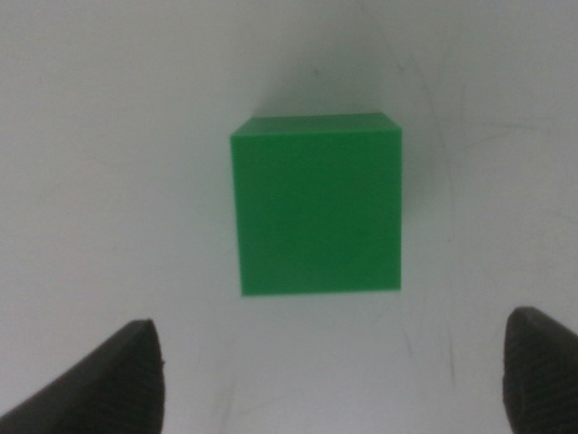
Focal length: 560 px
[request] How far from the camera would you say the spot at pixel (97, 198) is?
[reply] 21.4 cm
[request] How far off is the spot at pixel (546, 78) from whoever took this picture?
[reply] 19.6 cm
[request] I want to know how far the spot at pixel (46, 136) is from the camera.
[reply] 20.9 cm
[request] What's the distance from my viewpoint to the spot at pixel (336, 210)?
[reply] 16.0 cm
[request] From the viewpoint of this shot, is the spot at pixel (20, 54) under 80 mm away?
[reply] no
